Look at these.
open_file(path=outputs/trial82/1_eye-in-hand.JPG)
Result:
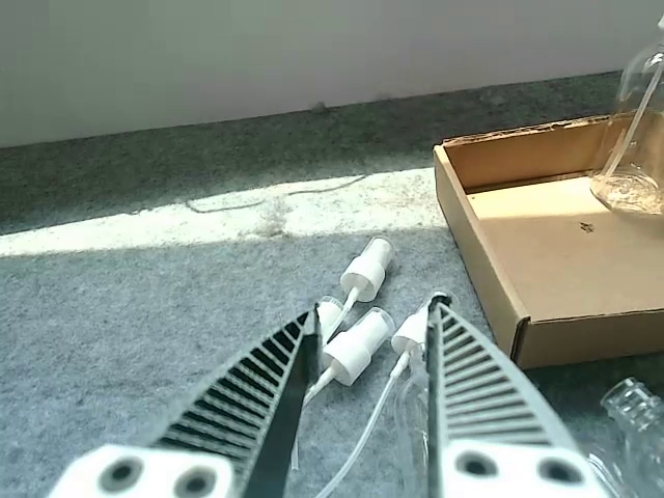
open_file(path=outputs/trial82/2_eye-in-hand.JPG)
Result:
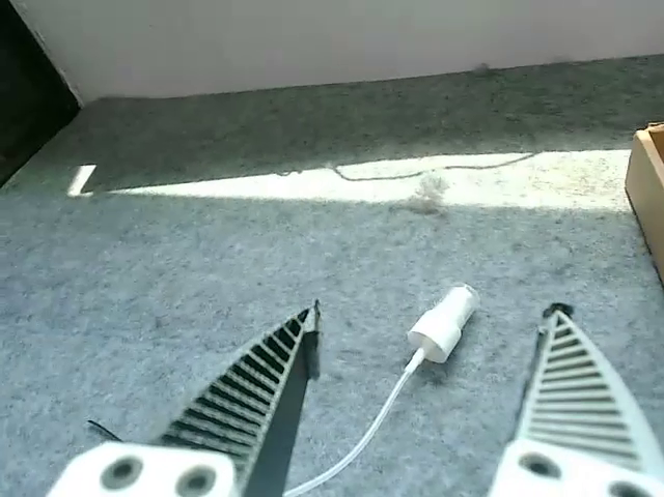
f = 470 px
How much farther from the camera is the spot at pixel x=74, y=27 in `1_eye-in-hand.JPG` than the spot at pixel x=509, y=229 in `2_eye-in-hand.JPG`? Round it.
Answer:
12 cm
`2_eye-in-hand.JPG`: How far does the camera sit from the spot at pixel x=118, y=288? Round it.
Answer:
34 cm
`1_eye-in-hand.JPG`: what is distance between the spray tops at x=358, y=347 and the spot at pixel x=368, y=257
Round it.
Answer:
6 cm
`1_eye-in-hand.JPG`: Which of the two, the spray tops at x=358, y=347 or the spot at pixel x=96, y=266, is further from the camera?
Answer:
The spot at pixel x=96, y=266
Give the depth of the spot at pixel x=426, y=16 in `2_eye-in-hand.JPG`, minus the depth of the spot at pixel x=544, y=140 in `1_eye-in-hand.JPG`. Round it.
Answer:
8 cm
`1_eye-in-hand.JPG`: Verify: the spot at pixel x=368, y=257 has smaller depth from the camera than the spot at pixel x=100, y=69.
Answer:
Yes
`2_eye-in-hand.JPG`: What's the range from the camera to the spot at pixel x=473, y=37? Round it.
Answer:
40 cm
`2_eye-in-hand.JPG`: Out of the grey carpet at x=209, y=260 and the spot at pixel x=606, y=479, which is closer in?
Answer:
The spot at pixel x=606, y=479
